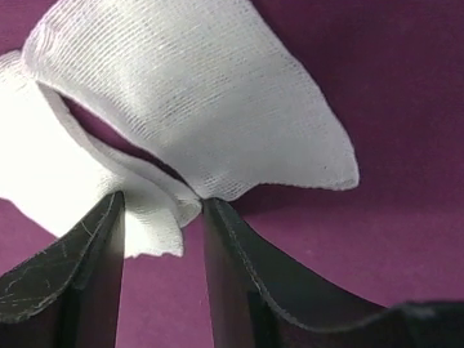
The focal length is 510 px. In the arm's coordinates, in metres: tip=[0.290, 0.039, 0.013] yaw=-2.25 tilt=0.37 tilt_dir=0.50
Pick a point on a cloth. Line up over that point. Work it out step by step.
Cloth: pixel (18, 145)
Spot straight below the gripper: (162, 206)
Gap right in the picture ~ -0.042 m
Gap up in the picture ~ 0.017 m
Picture right, in the arm's axes = (cos(yaw), sin(yaw)) = (cos(-2.25), sin(-2.25)) = (-0.628, -0.778)
Picture up, in the arm's axes = (-sin(yaw), cos(yaw)) = (0.778, -0.628)
Move = gap right * picture right + gap up * picture up = -0.042 * (-0.628, -0.778) + 0.017 * (0.778, -0.628) = (0.040, 0.022) m
Goal = tip + move = (0.290, 0.039) + (0.040, 0.022) = (0.330, 0.061) m
Distance to move = sqrt(0.040**2 + 0.022**2) = 0.046 m
Lined up already (within 0.02 m)? 0.046 >= 0.02, so no
